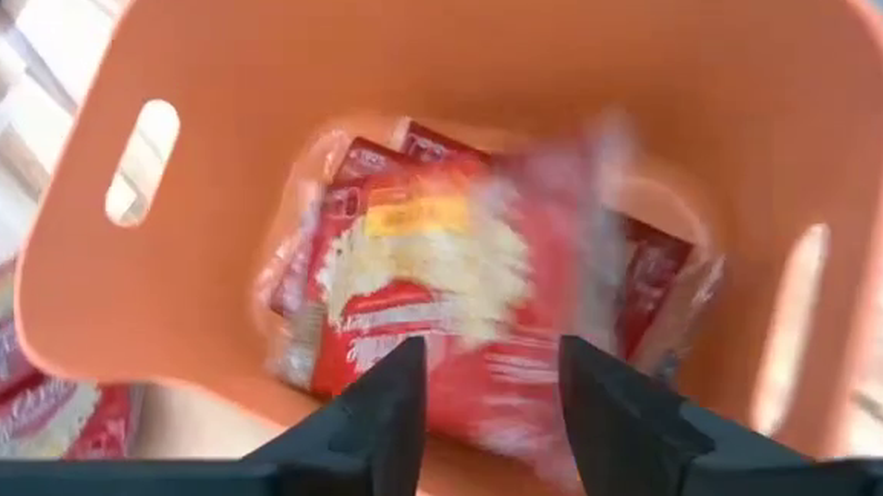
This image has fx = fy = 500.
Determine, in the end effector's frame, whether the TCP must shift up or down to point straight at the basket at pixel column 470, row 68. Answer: Up
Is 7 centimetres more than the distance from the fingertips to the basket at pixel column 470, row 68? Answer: Nope
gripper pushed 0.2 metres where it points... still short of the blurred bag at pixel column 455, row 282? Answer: Nope
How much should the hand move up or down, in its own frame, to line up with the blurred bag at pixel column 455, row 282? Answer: Down: 2.2 centimetres
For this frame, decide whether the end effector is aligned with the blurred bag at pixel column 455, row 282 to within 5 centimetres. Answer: Yep
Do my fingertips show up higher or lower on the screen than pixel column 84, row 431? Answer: Higher
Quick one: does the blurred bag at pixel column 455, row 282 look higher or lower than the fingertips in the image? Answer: Higher
